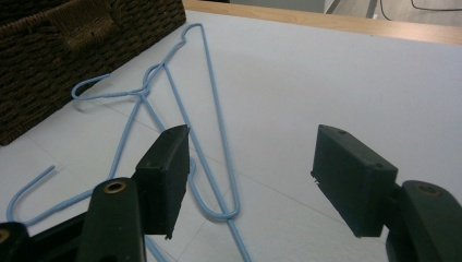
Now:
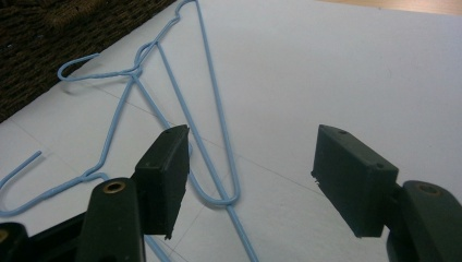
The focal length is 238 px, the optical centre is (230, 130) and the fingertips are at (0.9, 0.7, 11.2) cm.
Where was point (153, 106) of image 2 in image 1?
[160, 124]
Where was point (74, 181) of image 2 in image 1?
[85, 194]
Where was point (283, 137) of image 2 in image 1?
[282, 154]
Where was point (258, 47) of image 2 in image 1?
[259, 70]
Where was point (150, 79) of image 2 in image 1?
[157, 98]
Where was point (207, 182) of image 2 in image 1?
[209, 197]
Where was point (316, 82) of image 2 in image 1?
[313, 103]
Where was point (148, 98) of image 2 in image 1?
[155, 117]
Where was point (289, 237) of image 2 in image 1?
[285, 250]
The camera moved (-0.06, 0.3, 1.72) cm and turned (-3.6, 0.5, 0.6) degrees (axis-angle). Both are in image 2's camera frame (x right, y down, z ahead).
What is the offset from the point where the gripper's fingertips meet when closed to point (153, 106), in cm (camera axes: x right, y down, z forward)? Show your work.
Same point in image 1: (160, 124)
Lens distortion: small
Corrected for the turn = (160, 124) rotated by (3.6, -0.5, -0.6) degrees = (157, 110)
Shift in x = 157 - 153 = 4 px, too small to triangulate
Estimated depth ~ 26.8 cm
Right of the camera = (x - centre x) * depth / focal length = (153 - 230) * 26.8 / 238 = -8.7 cm
Down from the camera = (y - centre y) * depth / focal length = (106 - 130) * 26.8 / 238 = -2.7 cm
Offset = (right, down, depth) - fingertips = (-8.7, -2.7, 26.8) - (0.9, 0.7, 11.2) = (-9.6, -3.4, 15.6) cm
If I closed now, would that point be between the fingertips? no
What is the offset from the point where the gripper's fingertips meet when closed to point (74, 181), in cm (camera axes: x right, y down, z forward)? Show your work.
Same point in image 1: (85, 194)
Lens distortion: small
Corrected for the turn = (85, 194) rotated by (3.6, -0.5, -0.6) degrees = (85, 180)
Shift in x = 85 - 74 = 11 px
Pixels from centre = 85 - 230 = -145 px
Depth = (focal length * move right - pixels from centre * move ahead) / shift = (238 * (-0.06) - (-145) * 1.72) / 11 = (-14.28 - (-249.4)) / 11 = 235.12 / 11 = 21.4 cm
Right of the camera ~ -14.2 cm
Down from the camera ~ 4.7 cm
Offset = (right, down, depth) - fingertips = (-14.2, 4.7, 21.4) - (0.9, 0.7, 11.2) = (-15.1, 4.0, 10.2) cm
If I closed now, would that point be between the fingertips? no
